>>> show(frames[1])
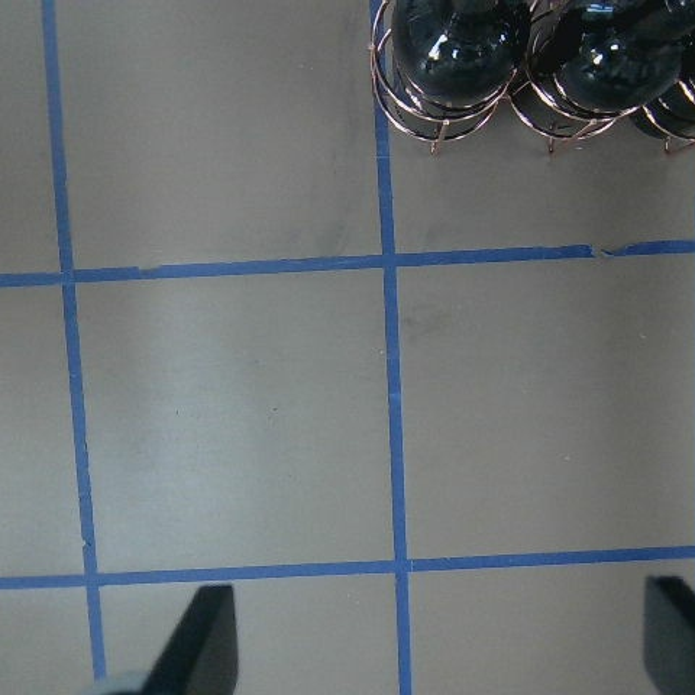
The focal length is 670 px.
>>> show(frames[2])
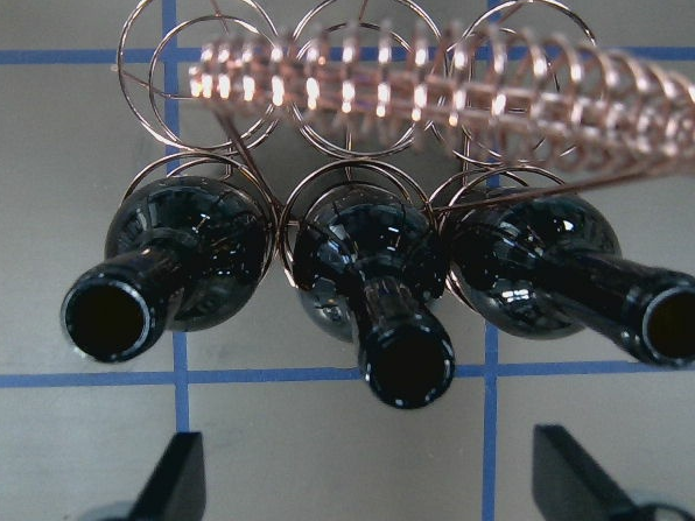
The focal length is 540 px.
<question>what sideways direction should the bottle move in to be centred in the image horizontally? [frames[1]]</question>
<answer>Left</answer>
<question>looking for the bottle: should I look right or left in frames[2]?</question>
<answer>Left</answer>
